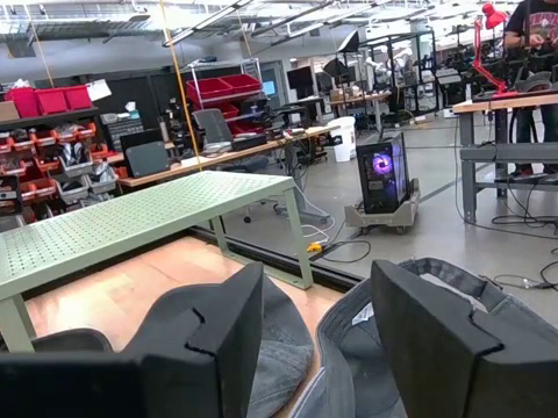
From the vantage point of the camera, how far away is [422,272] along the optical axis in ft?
1.027

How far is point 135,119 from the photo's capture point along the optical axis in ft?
19.252

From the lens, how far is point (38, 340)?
0.460m

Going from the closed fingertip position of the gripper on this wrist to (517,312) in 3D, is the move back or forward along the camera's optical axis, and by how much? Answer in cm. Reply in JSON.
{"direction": "forward", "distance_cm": 14.6}

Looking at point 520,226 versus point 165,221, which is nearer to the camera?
point 165,221

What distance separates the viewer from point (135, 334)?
0.449m

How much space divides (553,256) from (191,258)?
7.428 ft

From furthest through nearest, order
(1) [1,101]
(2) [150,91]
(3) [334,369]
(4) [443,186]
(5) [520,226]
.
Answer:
(2) [150,91]
(4) [443,186]
(5) [520,226]
(1) [1,101]
(3) [334,369]

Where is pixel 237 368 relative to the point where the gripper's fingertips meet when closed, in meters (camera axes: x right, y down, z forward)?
(-0.018, 0.011, -0.039)

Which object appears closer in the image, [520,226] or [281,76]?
[520,226]

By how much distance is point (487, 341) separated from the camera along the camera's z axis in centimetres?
6.0

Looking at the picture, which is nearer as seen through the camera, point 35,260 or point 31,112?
point 35,260

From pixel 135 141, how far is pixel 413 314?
2675 mm

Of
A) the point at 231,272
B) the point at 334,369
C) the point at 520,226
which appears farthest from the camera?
the point at 520,226

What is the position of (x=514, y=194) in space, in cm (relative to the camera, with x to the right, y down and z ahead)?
(192.6, -11.9, 303.6)

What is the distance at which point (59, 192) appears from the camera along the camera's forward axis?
2.250 meters

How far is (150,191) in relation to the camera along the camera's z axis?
1.866 feet

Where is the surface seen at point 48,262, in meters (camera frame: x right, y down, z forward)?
(-0.200, 0.047, 0.321)

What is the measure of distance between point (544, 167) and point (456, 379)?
10.496ft

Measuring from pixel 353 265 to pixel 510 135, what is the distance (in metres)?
1.597

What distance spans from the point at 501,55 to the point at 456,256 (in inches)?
55.19

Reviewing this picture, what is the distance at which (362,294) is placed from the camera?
1.039 ft

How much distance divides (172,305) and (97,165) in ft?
7.408

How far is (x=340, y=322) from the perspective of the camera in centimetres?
31.0

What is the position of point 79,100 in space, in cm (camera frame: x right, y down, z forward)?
(-125.4, -68.3, 233.8)

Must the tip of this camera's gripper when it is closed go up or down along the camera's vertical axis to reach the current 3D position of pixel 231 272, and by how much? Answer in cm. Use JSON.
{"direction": "down", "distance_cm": 8.3}

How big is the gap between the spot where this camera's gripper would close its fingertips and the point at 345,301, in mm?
216
